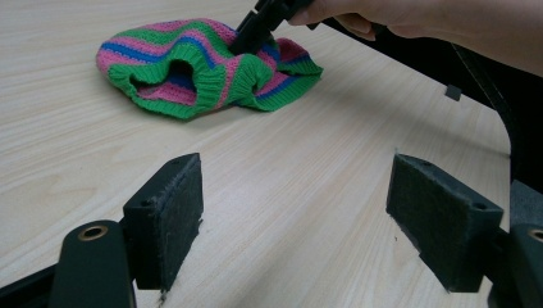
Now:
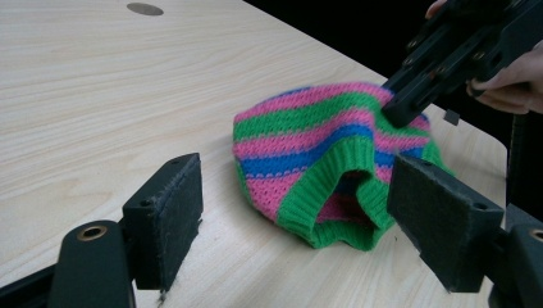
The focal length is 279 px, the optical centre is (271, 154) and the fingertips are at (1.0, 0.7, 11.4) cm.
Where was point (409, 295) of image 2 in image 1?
[411, 281]
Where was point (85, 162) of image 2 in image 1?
[66, 157]
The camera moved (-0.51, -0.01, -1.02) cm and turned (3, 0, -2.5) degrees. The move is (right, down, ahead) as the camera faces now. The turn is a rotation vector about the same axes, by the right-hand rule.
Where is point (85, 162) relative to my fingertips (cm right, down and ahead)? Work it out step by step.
Same point in image 1: (66, 157)
Lens distortion: small
Without the rotation = (66, 157) rotated by (-3, 0, 2.5) degrees = (66, 163)
Parallax in x = 66 - 85 = -19 px
Pixels from centre = 66 - 271 = -205 px
Depth = (focal length * move right - pixels from centre * move ahead) / parallax = (279 * (-0.51) - (-205) * (-1.02)) / (-19) = (-142.29 - 209.1) / (-19) = -351.39 / (-19) = 18.5 cm
Right of the camera: about -12.5 cm
Down from the camera: about 0.5 cm
From the fingertips = (right, down, depth) - fingertips = (-12.5, 0.5, 18.5) - (1.0, 0.7, 11.4) = (-13.5, -0.2, 7.1) cm
Would the fingertips close on that exact spot? no
